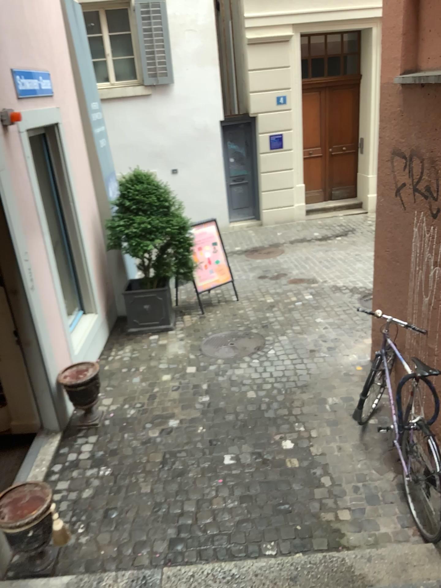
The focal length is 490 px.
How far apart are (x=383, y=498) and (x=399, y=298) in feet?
4.61

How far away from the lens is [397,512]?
305 centimetres

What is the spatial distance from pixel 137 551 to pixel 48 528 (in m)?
0.54

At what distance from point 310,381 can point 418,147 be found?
7.37 ft

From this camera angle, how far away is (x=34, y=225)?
3.84 metres

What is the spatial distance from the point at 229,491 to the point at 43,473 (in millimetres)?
1423

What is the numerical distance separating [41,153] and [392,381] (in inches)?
135

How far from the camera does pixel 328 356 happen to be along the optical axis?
486 centimetres

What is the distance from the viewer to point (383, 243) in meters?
3.73

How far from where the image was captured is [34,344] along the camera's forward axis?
3.86 m

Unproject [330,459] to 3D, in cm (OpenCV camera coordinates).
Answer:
(80, 124, 356)

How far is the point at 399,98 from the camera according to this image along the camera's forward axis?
3348mm

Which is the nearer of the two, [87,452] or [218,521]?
[218,521]

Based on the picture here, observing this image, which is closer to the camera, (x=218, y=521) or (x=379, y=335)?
(x=218, y=521)

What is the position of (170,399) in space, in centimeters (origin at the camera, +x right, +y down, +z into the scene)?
(-45, 101, 445)

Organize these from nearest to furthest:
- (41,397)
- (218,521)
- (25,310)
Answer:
(218,521)
(25,310)
(41,397)

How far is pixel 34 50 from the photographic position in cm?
425

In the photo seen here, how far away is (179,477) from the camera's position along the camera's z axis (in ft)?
11.6

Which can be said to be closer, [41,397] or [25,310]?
[25,310]

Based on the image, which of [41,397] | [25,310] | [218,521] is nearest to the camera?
[218,521]

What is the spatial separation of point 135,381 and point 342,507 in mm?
2366

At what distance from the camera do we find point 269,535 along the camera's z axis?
2998 mm

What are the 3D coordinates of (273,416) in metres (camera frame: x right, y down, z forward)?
(0.45, 1.06, 4.09)
